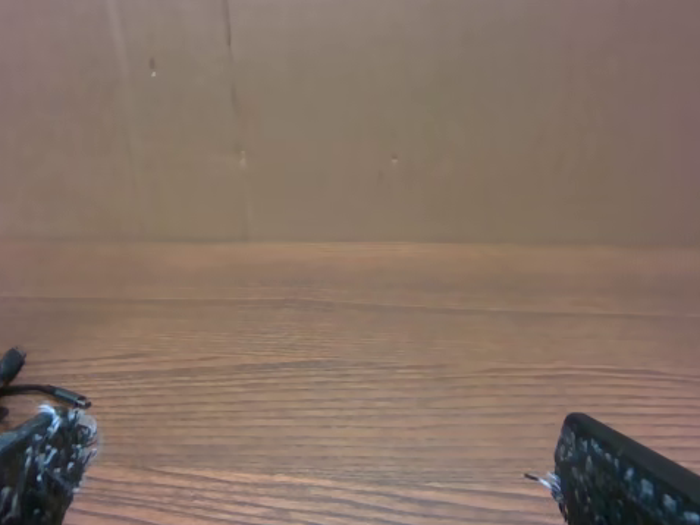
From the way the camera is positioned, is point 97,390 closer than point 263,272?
Yes

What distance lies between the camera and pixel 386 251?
60.8 centimetres

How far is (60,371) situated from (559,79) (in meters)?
0.59

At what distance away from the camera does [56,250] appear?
62.9 cm

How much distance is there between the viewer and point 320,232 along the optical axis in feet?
2.09

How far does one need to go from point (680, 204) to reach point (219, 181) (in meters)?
0.57

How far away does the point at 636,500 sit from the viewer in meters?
0.08

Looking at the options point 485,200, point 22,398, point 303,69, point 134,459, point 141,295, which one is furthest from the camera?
point 485,200

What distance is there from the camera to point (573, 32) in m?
0.52

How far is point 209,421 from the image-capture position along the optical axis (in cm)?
34.6

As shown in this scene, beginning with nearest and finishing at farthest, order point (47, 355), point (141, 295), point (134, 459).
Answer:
point (134, 459) → point (47, 355) → point (141, 295)

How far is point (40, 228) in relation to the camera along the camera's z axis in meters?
0.66

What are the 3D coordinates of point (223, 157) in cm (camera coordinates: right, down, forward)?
(-16.2, -13.4, 60.1)

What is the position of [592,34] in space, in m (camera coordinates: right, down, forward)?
(0.261, -0.247, 0.523)

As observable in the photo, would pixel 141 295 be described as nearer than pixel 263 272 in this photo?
Yes

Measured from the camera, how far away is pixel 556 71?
540 mm

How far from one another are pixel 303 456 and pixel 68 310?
32.5 centimetres

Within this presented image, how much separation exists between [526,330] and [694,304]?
0.18 meters

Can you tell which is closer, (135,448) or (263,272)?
(135,448)

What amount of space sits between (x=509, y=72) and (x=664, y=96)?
0.17m

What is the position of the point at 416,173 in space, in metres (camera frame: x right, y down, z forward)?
(0.081, -0.111, 0.598)

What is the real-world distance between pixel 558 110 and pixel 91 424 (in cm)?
56.4

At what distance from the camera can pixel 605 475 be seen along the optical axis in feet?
0.27
